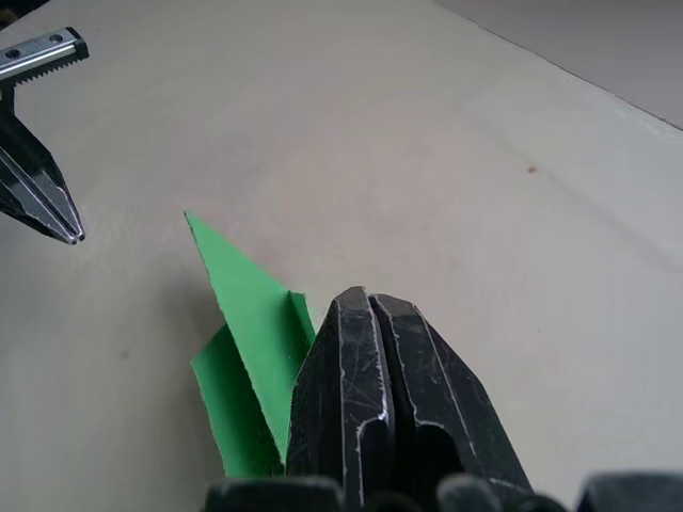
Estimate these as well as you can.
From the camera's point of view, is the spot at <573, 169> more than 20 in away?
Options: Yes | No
No
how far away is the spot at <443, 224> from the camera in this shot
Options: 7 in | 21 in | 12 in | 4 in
7 in
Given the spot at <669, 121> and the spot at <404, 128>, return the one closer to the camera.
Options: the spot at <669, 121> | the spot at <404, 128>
the spot at <669, 121>
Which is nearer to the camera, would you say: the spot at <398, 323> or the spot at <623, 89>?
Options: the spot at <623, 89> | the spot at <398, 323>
the spot at <398, 323>
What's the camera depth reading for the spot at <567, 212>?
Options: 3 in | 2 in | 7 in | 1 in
7 in
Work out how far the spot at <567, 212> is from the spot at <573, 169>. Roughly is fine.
1 in.
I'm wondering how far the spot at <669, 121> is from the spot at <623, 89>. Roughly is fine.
1 in.
